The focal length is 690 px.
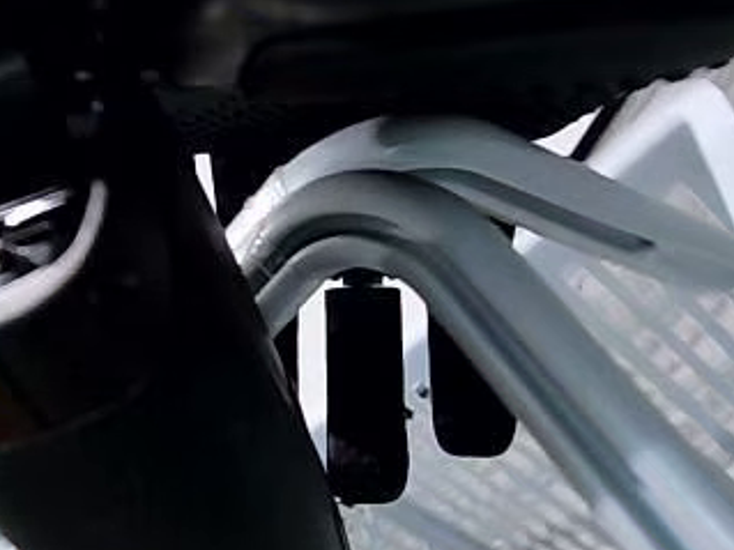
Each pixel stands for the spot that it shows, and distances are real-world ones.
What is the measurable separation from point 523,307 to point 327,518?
35 millimetres

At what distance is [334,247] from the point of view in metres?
0.09

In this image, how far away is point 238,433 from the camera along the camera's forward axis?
61 millimetres

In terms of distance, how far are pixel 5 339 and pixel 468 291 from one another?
5.5 cm

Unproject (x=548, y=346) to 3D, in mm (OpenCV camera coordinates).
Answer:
(23, 9, 89)

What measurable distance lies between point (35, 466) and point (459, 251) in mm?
52

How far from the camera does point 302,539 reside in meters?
0.07

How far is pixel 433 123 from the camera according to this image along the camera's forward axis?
7.6cm

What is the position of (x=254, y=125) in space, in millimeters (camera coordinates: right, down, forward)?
(-12, -16, 76)

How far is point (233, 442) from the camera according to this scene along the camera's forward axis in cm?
6.1

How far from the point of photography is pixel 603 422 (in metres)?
0.09

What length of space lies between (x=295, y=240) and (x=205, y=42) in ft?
0.11

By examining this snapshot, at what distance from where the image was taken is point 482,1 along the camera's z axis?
0.188ft

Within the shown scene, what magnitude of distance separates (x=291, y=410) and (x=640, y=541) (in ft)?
0.15

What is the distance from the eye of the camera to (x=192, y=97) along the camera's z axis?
0.07 metres

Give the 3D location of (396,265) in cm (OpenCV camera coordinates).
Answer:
(0.3, -0.1, 8.7)

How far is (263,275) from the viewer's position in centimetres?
8.9

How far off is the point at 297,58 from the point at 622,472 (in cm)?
6.0
